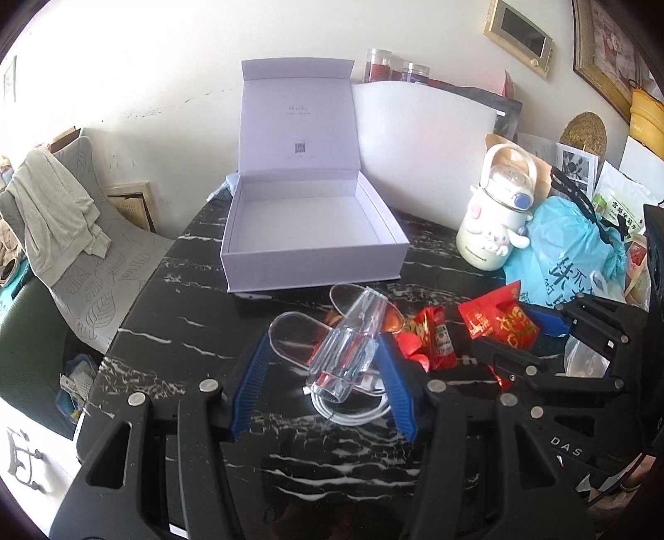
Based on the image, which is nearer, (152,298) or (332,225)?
(152,298)

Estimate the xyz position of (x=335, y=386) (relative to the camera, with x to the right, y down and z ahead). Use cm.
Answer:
(0.5, 5.2, 10.2)

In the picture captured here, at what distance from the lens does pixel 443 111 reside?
1.122 feet

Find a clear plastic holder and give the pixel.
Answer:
(348, 340)

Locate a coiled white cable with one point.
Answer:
[353,411]

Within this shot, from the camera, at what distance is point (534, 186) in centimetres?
26.7

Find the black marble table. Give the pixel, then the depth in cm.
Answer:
(186, 315), 26.6 cm

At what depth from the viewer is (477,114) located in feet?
1.060

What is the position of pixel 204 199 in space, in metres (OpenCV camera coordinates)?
(-0.406, -0.229, 0.783)

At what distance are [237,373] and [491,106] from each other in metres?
0.556

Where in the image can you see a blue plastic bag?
[572,253]

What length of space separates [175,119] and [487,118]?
32.06 inches

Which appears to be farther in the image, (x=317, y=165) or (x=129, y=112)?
(x=129, y=112)

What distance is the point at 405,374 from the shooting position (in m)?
0.083

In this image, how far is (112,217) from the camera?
67.7cm

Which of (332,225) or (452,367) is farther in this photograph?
(332,225)

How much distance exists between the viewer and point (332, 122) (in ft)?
1.419

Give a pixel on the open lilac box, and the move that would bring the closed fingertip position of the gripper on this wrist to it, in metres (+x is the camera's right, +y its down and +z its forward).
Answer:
[311, 266], offset (-0.013, -0.036, 0.160)

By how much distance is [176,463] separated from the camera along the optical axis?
14.6 cm

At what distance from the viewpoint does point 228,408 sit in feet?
0.221

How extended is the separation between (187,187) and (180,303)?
0.642 metres

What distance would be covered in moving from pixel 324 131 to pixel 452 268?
33.1 cm

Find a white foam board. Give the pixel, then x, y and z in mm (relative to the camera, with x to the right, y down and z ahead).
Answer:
[423, 141], at (172, -216, 377)
